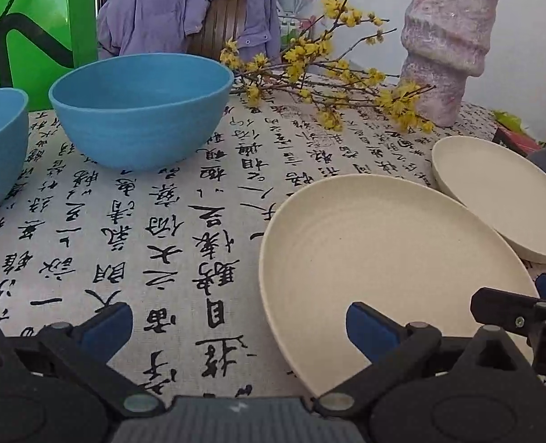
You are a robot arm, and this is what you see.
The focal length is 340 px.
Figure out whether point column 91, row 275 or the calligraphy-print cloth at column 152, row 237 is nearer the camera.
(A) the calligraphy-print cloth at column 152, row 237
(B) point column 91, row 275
B
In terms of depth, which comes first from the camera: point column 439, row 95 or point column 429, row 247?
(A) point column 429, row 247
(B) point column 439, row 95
A
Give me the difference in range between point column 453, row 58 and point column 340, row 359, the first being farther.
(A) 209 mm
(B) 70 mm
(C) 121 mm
A
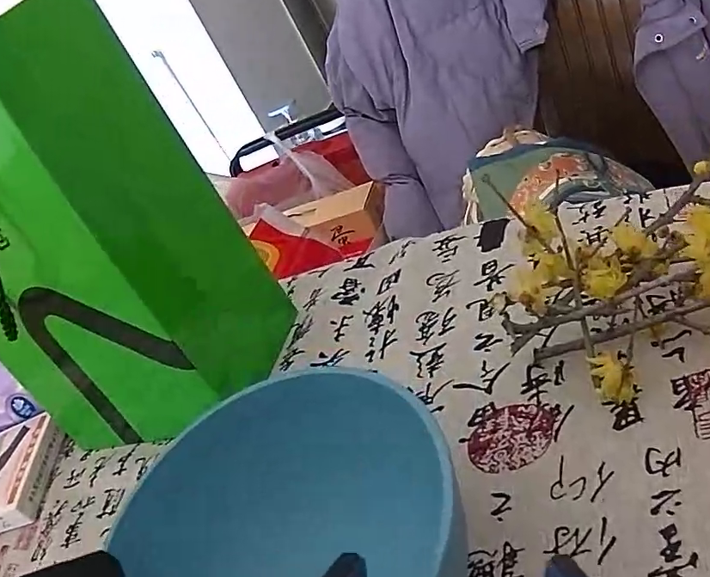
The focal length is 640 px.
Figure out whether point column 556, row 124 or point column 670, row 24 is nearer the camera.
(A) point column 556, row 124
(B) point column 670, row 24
B
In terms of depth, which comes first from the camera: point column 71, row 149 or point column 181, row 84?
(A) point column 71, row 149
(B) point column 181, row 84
A
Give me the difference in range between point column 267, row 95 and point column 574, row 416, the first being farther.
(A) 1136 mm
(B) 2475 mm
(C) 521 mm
B
